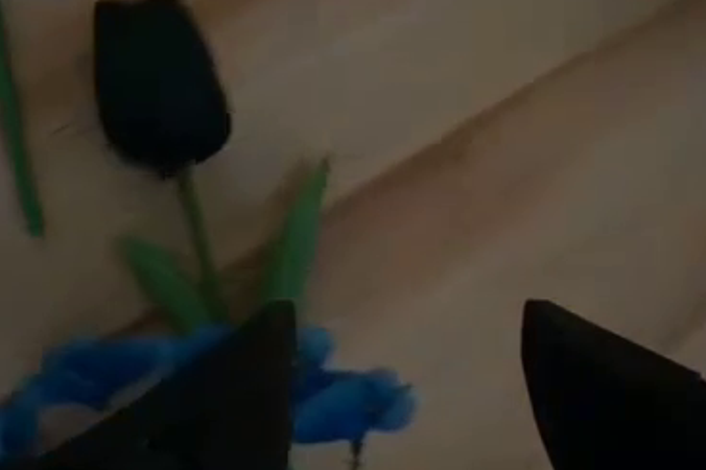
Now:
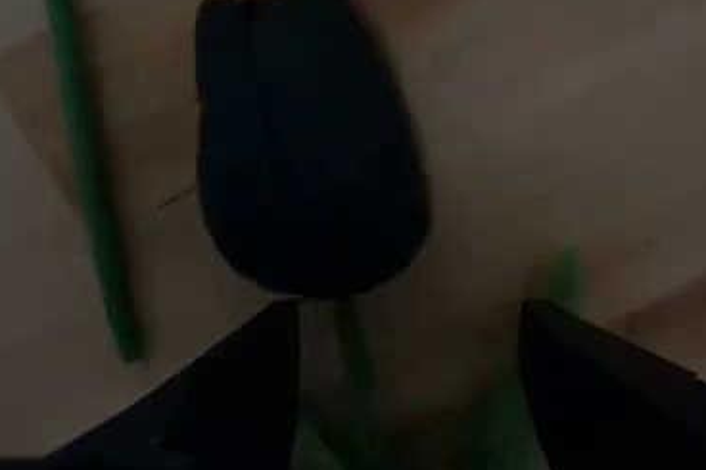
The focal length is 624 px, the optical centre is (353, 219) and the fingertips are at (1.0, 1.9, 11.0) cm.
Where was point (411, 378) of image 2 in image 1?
[223, 240]
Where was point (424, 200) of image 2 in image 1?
[227, 122]
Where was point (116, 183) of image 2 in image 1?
[21, 116]
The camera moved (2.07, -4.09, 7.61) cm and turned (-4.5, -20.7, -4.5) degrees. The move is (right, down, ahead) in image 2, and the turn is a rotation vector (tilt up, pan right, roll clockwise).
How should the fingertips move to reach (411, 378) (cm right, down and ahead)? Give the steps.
Same point in image 1: (223, 240)
Lens distortion: small
Corrected for the turn = (223, 240) rotated by (4.5, 20.7, 4.5) degrees = (452, 189)
Parallax in y = 189 - 378 = -189 px
Pixels from centre = 189 - 219 = -30 px
Depth = (focal length · move down - pixels from centre · move ahead) / parallax = (624 · (-4.09) - (-30) · 7.61) / (-189) = (-2552.16 - (-228.3)) / (-189) = -2323.86 / (-189) = 12.3 cm
Right of the camera = (x - centre x) · depth / focal length = (411 - 353) · 12.3 / 624 = 1.1 cm
Down from the camera = (y - centre y) · depth / focal length = (378 - 219) · 12.3 / 624 = 3.1 cm
Offset = (right, down, depth) - fingertips = (1.1, 3.1, 12.3) - (1.0, 1.9, 11.0) = (0.1, 1.2, 1.3) cm
Between the fingers? maybe
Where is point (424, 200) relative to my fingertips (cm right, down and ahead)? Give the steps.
Same point in image 1: (227, 122)
Lens distortion: small
Corrected for the turn = (227, 122) rotated by (4.5, 20.7, 4.5) degrees = (465, 70)
Parallax in y = 70 - 200 = -130 px
Pixels from centre = 70 - 219 = -149 px
Depth = (focal length · move down - pixels from centre · move ahead) / parallax = (624 · (-4.09) - (-149) · 7.61) / (-130) = (-2552.16 - (-1133.89)) / (-130) = -1418.27 / (-130) = 10.9 cm
Right of the camera = (x - centre x) · depth / focal length = (424 - 353) · 10.9 / 624 = 1.2 cm
Down from the camera = (y - centre y) · depth / focal length = (200 - 219) · 10.9 / 624 = -0.3 cm
Offset = (right, down, depth) - fingertips = (1.2, -0.3, 10.9) - (1.0, 1.9, 11.0) = (0.2, -2.2, -0.1) cm
Between the fingers? no
